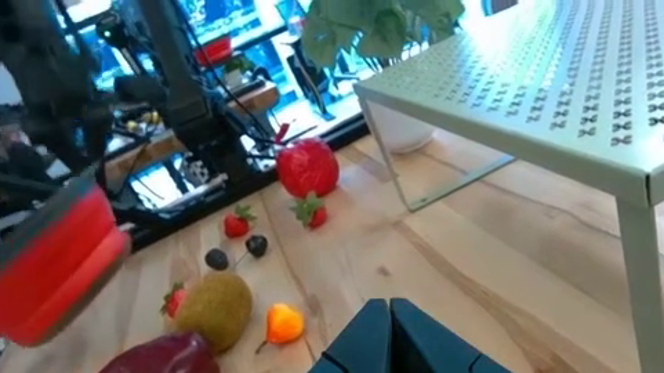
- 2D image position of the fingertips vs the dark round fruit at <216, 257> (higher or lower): lower
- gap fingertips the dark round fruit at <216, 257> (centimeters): 44.0
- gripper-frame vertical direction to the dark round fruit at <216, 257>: down
